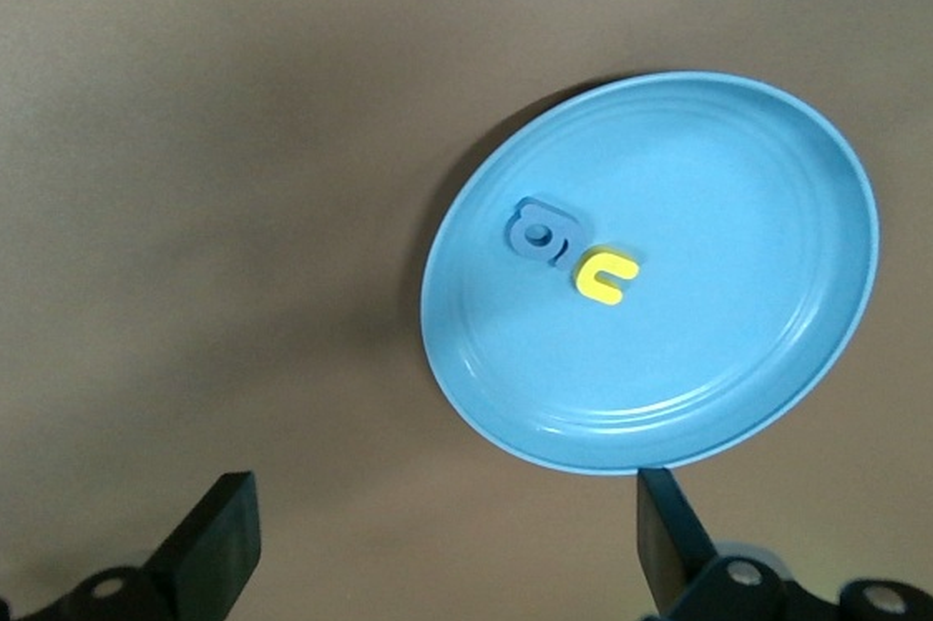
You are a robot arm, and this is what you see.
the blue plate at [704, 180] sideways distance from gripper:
10.2 centimetres right.
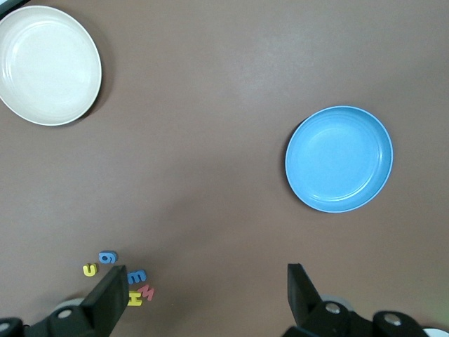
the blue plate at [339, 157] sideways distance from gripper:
22.9 centimetres right.
